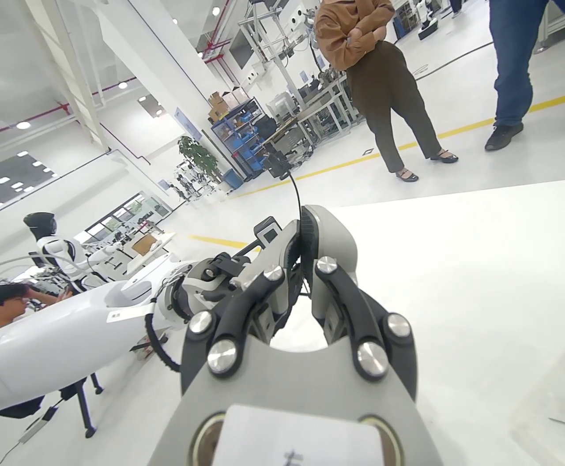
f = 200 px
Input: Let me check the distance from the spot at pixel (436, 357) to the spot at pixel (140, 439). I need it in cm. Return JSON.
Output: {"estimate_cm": 194.1}
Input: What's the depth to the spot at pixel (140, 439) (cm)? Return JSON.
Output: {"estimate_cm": 121.2}
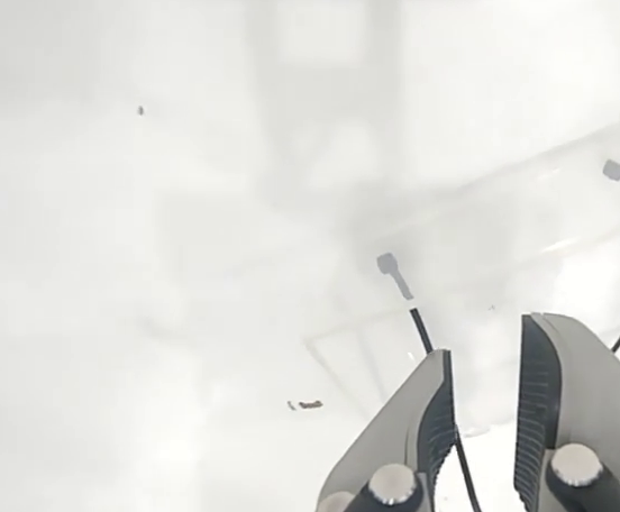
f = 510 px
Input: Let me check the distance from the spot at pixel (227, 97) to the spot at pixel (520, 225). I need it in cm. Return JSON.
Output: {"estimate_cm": 7.7}
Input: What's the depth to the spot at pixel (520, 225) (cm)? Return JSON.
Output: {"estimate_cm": 13.2}
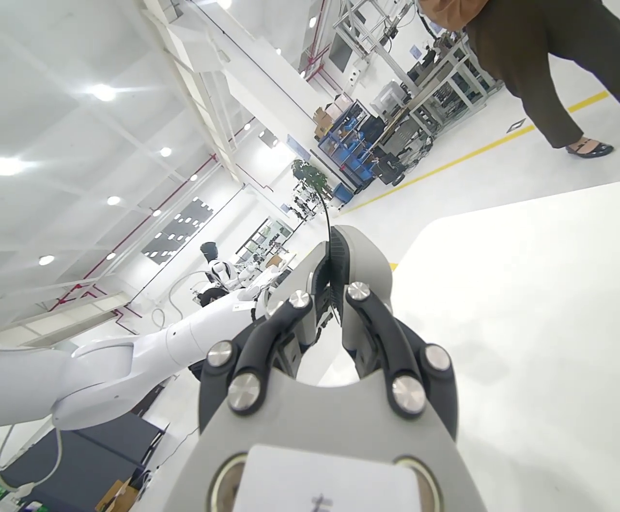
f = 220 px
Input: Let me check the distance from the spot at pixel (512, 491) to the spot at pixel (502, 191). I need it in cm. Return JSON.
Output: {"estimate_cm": 179.7}
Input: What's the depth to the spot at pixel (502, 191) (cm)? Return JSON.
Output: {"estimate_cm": 151.9}
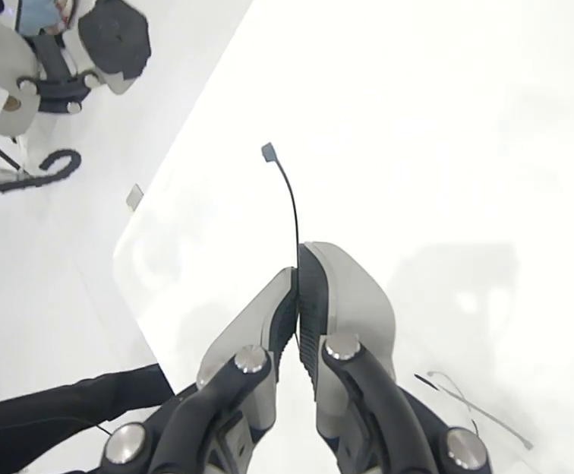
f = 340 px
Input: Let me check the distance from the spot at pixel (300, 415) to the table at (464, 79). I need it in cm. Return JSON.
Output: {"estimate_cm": 33.7}
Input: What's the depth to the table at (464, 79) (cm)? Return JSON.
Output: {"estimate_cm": 27.9}
